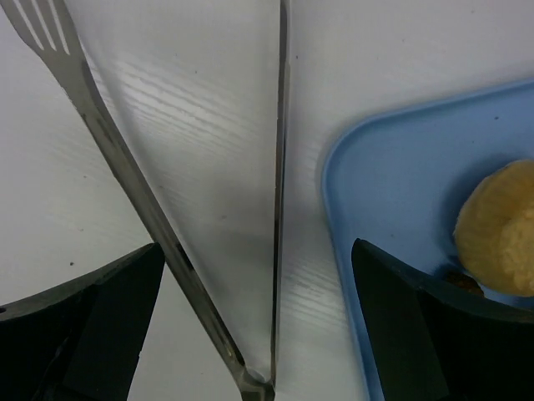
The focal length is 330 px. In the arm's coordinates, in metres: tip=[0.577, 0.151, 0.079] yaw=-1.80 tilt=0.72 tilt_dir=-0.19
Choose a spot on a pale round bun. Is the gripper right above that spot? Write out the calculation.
Pale round bun: pixel (494, 233)
Going straight down, the gripper lands at: (262, 225)
Gap right in the image ≈ 0.109 m
Gap up in the image ≈ 0.004 m
Image right, in the arm's axes = (cos(yaw), sin(yaw)) = (cos(-1.80), sin(-1.80)) = (-0.227, -0.974)
Image up, in the arm's axes = (-sin(yaw), cos(yaw)) = (0.974, -0.227)
Move = gap right × image right + gap up × image up = 0.109 × (-0.227, -0.974) + 0.004 × (0.974, -0.227) = (-0.021, -0.107) m
Goal = tip + move = (0.577, 0.151) + (-0.021, -0.107) = (0.556, 0.044) m
Distance to move = √((-0.021)² + (-0.107)²) = 0.109 m
Lined up (within 0.02 m)? 0.109 ≥ 0.02, so no
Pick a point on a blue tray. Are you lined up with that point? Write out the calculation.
Blue tray: pixel (401, 173)
Going straight down, the gripper lands at: (262, 225)
Gap right in the image ≈ 0.076 m
Gap up in the image ≈ 0.030 m
Image right, in the arm's axes = (cos(yaw), sin(yaw)) = (cos(-1.80), sin(-1.80)) = (-0.227, -0.974)
Image up, in the arm's axes = (-sin(yaw), cos(yaw)) = (0.974, -0.227)
Move = gap right × image right + gap up × image up = 0.076 × (-0.227, -0.974) + 0.030 × (0.974, -0.227) = (0.012, -0.081) m
Goal = tip + move = (0.577, 0.151) + (0.012, -0.081) = (0.589, 0.070) m
Distance to move = √(0.012² + (-0.081)²) = 0.082 m
Lined up (within 0.02 m)? 0.082 ≥ 0.02, so no
